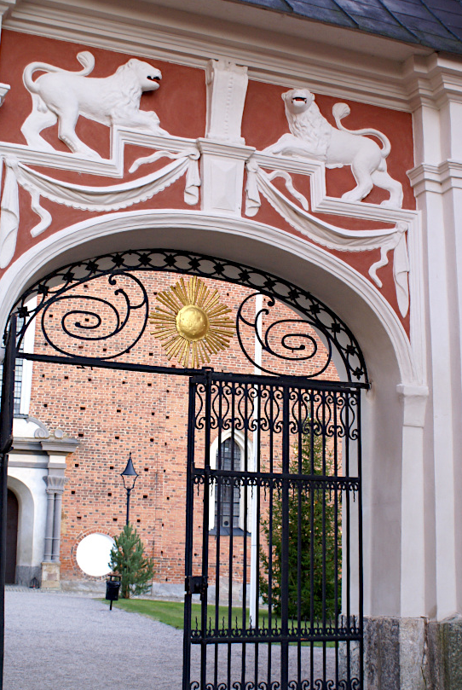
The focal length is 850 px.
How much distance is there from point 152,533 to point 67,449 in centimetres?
272

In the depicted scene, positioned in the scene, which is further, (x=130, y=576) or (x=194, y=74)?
(x=130, y=576)

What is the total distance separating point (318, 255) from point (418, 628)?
263cm

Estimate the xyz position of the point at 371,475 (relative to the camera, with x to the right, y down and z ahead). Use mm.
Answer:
(1044, 971, 6270)

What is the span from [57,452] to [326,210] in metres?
14.2

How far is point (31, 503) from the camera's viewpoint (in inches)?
747

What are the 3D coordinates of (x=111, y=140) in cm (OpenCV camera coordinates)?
(-80, -137, 568)

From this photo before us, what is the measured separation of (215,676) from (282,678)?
1.51 feet

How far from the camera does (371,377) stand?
6.41 m

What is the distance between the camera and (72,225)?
545 centimetres

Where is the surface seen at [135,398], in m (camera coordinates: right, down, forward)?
(-2.25, 1.26, 19.79)

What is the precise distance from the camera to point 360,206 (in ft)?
20.2

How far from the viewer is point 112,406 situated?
19.7 m

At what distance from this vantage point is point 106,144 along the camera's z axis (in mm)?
5688

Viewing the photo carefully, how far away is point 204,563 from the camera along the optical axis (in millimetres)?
5477

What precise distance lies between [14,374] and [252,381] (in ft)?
5.46

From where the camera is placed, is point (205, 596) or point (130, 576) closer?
point (205, 596)

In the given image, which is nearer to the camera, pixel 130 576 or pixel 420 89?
pixel 420 89

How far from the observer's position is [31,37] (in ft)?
18.5

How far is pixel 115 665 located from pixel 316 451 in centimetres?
607

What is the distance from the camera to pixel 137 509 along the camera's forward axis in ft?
63.0
